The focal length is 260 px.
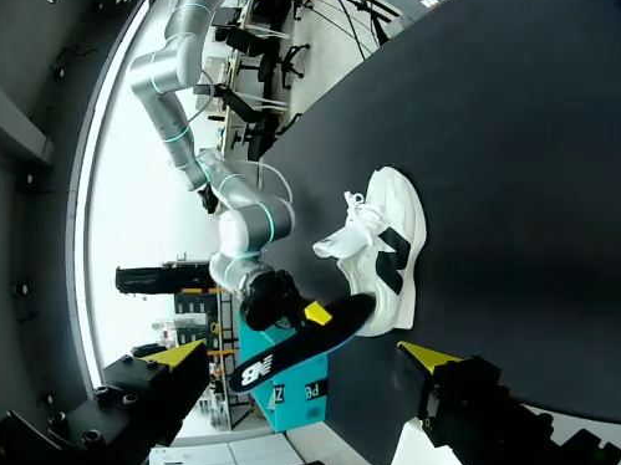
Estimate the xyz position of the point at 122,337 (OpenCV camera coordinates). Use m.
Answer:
(-2.512, 1.372, 2.646)

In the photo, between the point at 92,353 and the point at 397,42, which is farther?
the point at 92,353

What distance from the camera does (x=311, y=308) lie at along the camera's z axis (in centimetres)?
40.8

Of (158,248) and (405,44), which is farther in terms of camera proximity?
(158,248)

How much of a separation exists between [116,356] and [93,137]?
2928mm

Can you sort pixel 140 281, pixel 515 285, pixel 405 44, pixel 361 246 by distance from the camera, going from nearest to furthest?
pixel 515 285 < pixel 361 246 < pixel 405 44 < pixel 140 281

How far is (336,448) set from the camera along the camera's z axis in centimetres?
178.6

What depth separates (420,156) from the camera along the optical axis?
419 millimetres

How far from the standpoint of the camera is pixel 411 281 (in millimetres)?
415

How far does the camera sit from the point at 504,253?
279mm

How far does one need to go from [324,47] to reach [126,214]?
10.145 feet

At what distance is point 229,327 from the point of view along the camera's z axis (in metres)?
3.330

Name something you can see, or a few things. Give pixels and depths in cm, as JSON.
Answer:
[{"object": "shoe", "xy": [386, 253], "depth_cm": 39.7}]

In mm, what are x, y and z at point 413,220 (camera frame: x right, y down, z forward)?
(164, -20, 395)

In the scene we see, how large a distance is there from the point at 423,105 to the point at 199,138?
136.42 inches

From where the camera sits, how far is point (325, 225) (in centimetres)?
70.1

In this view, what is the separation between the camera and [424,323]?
39.1 centimetres

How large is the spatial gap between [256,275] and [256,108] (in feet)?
11.091
